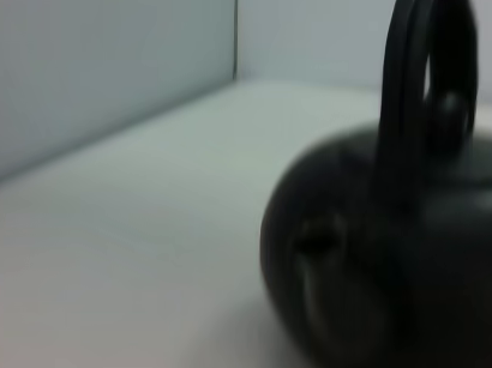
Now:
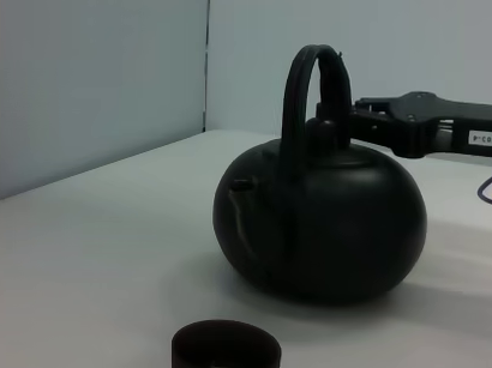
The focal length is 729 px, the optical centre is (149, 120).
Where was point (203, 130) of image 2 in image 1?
[234, 79]
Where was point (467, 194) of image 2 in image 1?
out of view
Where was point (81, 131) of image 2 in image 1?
[77, 96]
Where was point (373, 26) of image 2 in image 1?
out of view
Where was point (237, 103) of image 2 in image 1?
[274, 49]
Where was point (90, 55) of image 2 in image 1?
out of view
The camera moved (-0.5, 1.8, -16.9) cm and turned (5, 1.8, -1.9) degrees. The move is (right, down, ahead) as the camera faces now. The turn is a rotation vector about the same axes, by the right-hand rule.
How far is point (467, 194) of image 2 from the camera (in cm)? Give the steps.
In image 1: out of view, so can't triangulate
Estimated depth ≈ 67.5 cm
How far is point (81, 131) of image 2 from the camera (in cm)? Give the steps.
In image 1: (77, 96)
Lens distortion: small
With the camera's turn undone = (77, 96) rotated by (-5, -1.8, 1.9) degrees = (54, 157)
Parallax in x = 54 - 81 = -27 px
Pixels from centre = 54 - 149 = -95 px
Depth = (focal length × move right - pixels from centre × move ahead) / parallax = (729 × (-0.5) - (-95) × (-16.9)) / (-27) = (-364.5 - 1605.5) / (-27) = -1970 / (-27) = 73.0 cm
